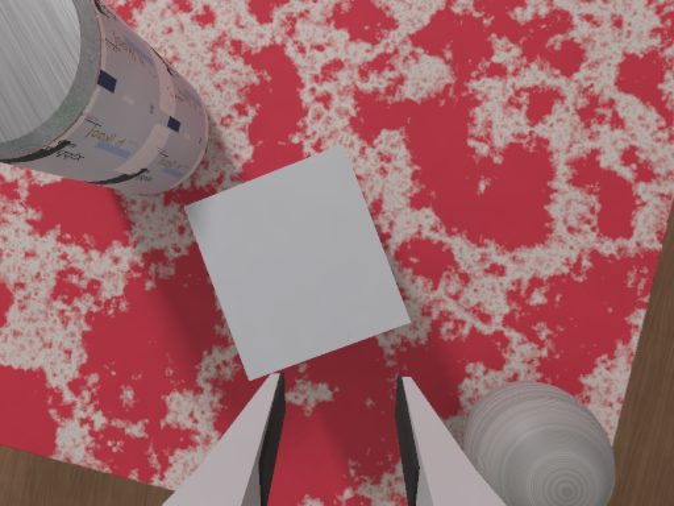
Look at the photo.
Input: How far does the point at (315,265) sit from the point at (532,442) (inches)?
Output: 4.7 in
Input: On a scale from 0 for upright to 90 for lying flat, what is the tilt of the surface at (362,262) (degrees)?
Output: 90 degrees
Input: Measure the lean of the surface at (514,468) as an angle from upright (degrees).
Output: 53 degrees
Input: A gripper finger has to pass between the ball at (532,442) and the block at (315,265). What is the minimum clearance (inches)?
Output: 2.4 in
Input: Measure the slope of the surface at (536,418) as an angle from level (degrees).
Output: 51 degrees
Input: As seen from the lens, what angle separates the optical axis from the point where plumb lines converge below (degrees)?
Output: 4 degrees
